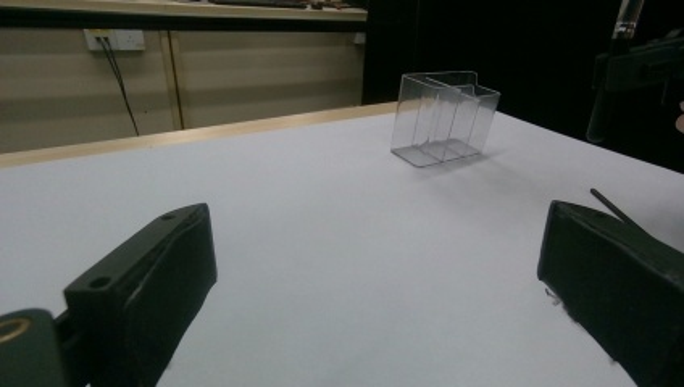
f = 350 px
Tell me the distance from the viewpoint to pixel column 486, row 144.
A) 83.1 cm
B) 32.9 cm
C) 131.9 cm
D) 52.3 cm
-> D
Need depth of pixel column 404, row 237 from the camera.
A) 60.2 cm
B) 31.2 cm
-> B
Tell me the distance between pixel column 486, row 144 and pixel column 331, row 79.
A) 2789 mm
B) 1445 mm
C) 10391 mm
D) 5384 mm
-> B
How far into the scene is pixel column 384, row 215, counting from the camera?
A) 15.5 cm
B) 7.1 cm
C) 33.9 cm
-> C
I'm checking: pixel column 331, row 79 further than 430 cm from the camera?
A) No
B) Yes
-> A
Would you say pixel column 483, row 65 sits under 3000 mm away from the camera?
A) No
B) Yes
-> B
